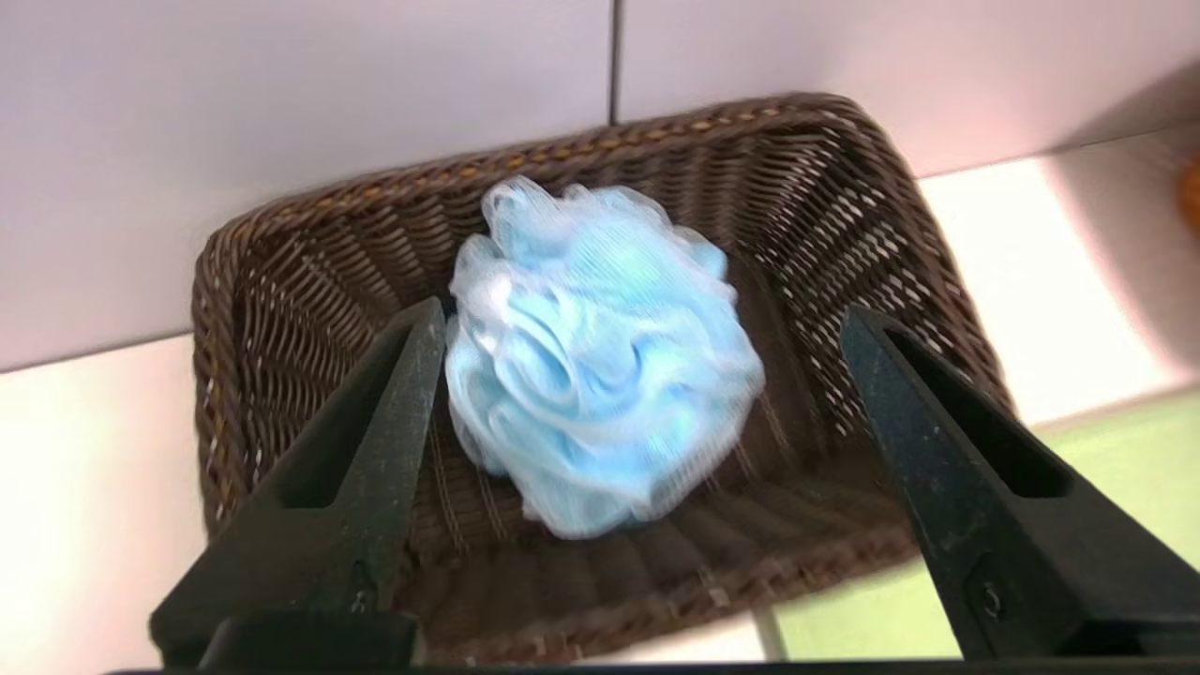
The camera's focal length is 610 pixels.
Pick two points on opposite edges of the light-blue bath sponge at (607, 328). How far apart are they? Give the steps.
Physical span ~ 14.2 cm
Opposite edges: (588, 538), (620, 187)
Span in pixels = sqrt((620 - 588)**2 + (538 - 187)**2) = 352 px
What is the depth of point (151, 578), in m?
0.31
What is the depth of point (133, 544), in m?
0.31
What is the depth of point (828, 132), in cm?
27.3
